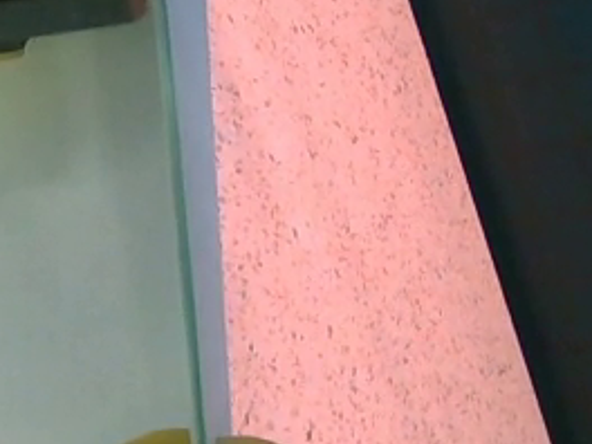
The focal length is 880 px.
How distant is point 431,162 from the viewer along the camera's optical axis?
0.452m

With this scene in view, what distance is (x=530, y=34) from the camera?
474mm

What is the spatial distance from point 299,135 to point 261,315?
0.079 metres

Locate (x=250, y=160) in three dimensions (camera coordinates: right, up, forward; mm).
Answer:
(-17, 22, 311)

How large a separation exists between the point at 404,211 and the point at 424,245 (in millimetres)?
23

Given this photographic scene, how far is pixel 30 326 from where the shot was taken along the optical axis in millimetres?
123

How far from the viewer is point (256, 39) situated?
0.331 meters

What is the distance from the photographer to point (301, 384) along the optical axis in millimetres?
313

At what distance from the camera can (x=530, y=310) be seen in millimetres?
525

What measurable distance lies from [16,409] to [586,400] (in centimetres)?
45.9

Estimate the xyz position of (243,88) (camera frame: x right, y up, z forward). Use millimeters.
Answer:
(-19, 49, 317)

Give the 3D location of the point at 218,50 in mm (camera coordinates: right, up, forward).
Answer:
(-28, 61, 307)

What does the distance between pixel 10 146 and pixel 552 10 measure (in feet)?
1.292

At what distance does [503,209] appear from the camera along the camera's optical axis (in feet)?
1.681

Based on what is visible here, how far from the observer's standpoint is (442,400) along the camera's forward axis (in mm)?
409

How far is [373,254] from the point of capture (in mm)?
379

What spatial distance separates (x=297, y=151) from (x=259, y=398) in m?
0.098
